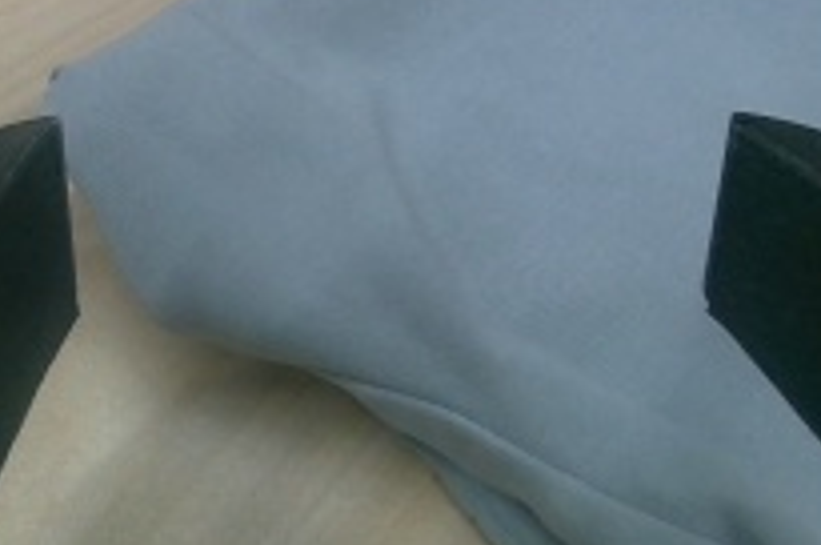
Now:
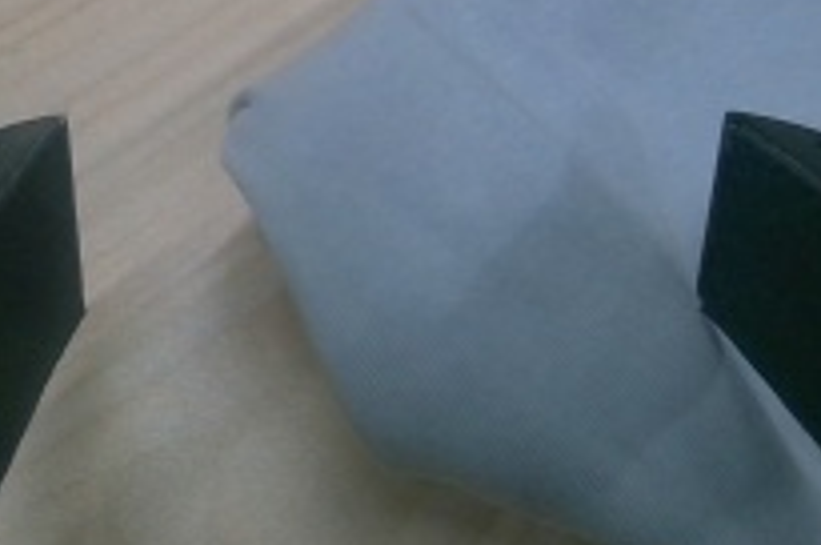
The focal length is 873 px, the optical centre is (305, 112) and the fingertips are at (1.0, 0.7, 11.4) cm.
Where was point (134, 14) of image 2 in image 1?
[3, 37]
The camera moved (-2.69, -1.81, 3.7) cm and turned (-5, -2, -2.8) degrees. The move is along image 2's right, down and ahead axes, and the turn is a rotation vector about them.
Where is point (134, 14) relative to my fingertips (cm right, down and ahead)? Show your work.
In image 1: (3, 37)
Lens distortion: small
Without the rotation = (3, 37) rotated by (5, 2, 2.8) degrees = (39, -53)
Disparity in x = 39 - 134 = -95 px
Pixels from centre = 39 - 305 = -266 px
Depth = (focal length * move right - pixels from centre * move ahead) / disparity = (873 * (-2.69) - (-266) * 3.7) / (-95) = (-2348.37 - (-984.2)) / (-95) = -1364.17 / (-95) = 14.4 cm
Right of the camera = (x - centre x) * depth / focal length = (134 - 305) * 14.4 / 873 = -2.8 cm
Down from the camera = (y - centre y) * depth / focal length = (14 - 112) * 14.4 / 873 = -1.6 cm
Offset = (right, down, depth) - fingertips = (-2.8, -1.6, 14.4) - (1.0, 0.7, 11.4) = (-3.8, -2.3, 3.0) cm
If I closed now, would that point be between the fingertips? no
